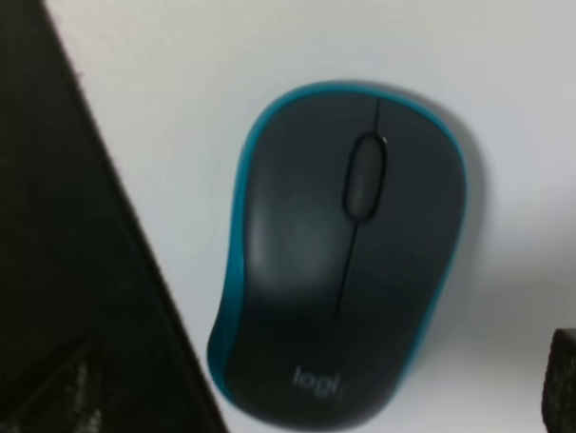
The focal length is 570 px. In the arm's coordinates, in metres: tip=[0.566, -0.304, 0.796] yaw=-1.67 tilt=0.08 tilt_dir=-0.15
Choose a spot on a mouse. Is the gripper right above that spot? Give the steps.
Mouse: at (349, 200)
Going straight down, the gripper lands at: (321, 343)
Offset right in the picture ≈ 0.007 m
Offset up in the picture ≈ 0.033 m
Picture right, in the arm's axes = (cos(yaw), sin(yaw)) = (cos(-1.67), sin(-1.67)) = (-0.099, -0.995)
Picture up, in the arm's axes = (-sin(yaw), cos(yaw)) = (0.995, -0.099)
Move = offset right × picture right + offset up × picture up = 0.007 × (-0.099, -0.995) + 0.033 × (0.995, -0.099) = (0.032, -0.010) m
Target = tip + move = (0.566, -0.304) + (0.032, -0.010) = (0.598, -0.314) m
Length of the move = √(0.032² + (-0.010)²) = 0.034 m
Lined up (within 0.02 m)? 0.034 ≥ 0.02, so no
